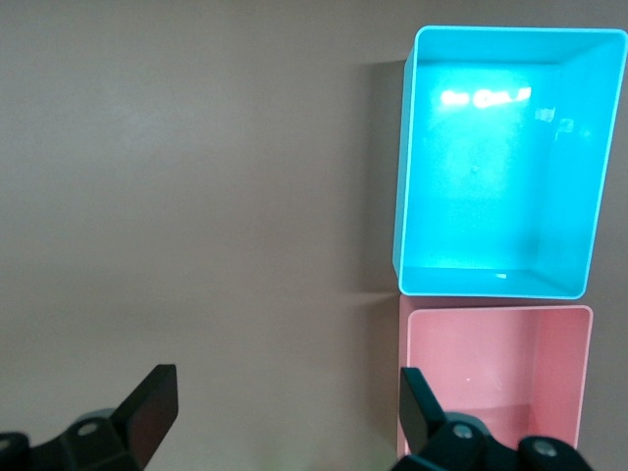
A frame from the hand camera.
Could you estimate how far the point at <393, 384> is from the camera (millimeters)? ~597 millimeters
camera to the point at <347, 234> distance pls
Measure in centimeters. ~54.5 centimeters
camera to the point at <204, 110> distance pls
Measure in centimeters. ~51.2 centimeters
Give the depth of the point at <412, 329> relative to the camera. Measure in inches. ~22.5 inches
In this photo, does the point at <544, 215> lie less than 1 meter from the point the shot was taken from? Yes
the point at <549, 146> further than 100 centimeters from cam No
